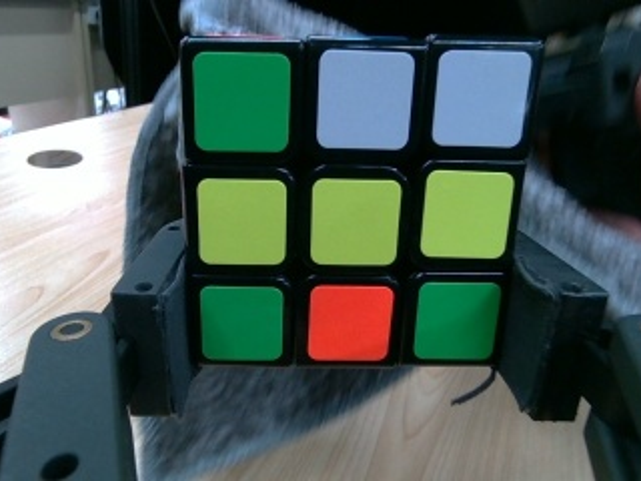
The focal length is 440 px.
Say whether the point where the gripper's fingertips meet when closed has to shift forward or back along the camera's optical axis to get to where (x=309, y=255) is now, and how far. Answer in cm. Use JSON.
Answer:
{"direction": "back", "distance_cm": 3.1}

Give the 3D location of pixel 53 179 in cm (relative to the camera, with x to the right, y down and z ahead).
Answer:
(-23.9, -5.5, 37.0)

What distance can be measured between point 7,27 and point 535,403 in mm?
1840

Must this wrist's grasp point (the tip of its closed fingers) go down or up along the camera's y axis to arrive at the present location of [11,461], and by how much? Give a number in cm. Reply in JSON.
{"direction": "down", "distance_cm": 2.1}

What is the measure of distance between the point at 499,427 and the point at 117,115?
1.769ft

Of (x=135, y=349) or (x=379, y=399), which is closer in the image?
(x=135, y=349)

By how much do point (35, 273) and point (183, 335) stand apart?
9.40 inches

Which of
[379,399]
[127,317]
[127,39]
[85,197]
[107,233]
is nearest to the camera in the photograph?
[127,317]

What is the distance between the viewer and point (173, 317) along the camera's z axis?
0.074 m

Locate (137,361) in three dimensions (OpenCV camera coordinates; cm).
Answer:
(-3.1, 2.0, 7.1)

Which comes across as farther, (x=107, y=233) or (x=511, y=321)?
(x=107, y=233)

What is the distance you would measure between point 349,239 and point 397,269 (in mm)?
11

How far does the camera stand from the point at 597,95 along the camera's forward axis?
132 mm

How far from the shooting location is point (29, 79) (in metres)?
1.494

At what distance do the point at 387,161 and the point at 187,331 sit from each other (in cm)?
4.9

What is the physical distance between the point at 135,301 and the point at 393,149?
50 millimetres

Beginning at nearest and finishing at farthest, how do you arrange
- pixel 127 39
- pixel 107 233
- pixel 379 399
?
pixel 379 399 < pixel 107 233 < pixel 127 39

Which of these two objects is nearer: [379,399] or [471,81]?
[471,81]

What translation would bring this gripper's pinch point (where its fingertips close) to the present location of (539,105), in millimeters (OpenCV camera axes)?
(63, -42, 21)

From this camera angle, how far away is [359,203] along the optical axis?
0.078m

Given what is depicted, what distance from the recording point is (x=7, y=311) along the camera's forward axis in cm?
23.0

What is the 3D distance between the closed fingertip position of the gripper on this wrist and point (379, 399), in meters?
0.141

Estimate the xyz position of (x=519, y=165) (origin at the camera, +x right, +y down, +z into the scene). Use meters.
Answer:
(0.034, -0.013, 0.077)

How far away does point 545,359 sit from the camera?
0.070 meters

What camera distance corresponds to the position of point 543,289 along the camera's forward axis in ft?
0.230

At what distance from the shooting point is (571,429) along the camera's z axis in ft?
0.755

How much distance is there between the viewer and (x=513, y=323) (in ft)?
0.262
